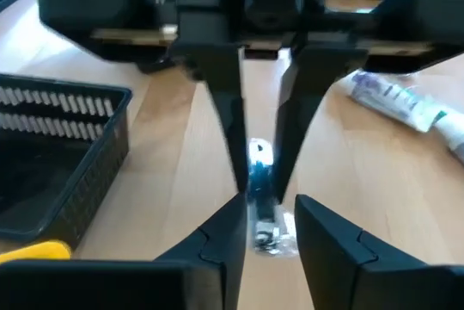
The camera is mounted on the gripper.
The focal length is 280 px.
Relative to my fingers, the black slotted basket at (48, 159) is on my left.
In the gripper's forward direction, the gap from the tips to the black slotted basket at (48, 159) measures 0.103 meters.
